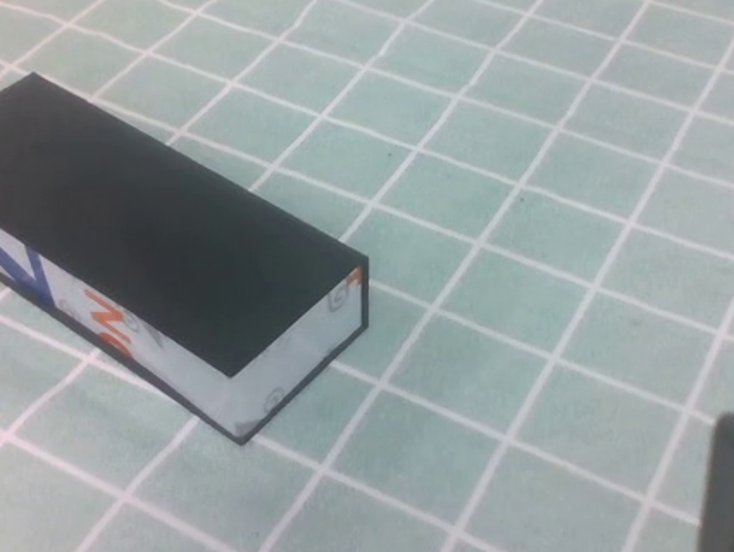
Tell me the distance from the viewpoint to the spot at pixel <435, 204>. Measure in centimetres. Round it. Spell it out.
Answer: forty-three centimetres
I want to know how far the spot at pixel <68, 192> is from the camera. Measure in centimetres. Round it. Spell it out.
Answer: thirty-eight centimetres
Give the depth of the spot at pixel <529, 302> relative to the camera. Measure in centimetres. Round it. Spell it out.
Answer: thirty-nine centimetres
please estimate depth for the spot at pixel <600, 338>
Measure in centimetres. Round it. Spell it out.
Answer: thirty-eight centimetres
